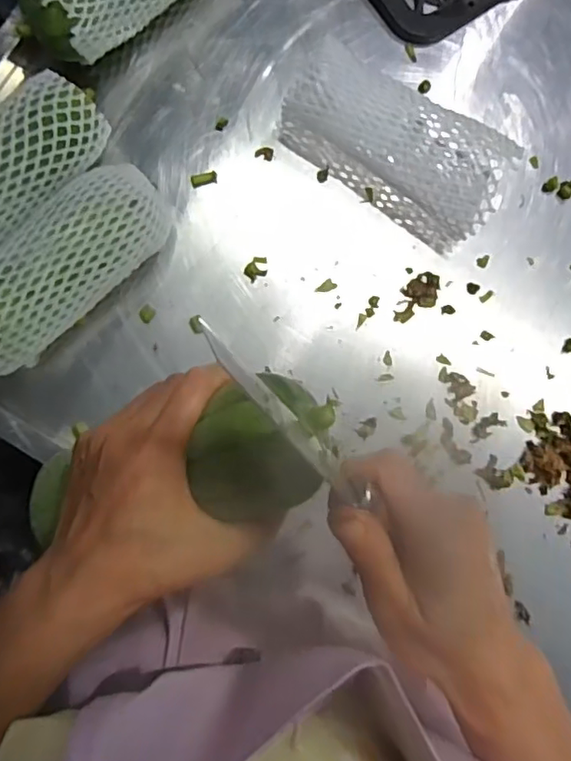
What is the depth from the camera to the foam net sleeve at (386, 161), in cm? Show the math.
Edge pixels: (294, 76), (493, 209)
Physical size across the line of sight ~ 19.8 cm
Size in pixels = sqrt((493 - 294)**2 + (209 - 76)**2) = 239 px
Focal length ~ 590 px
Depth = focal length * physical size / size in pixels = 590 * 19.8 / 239 = 48.9 cm
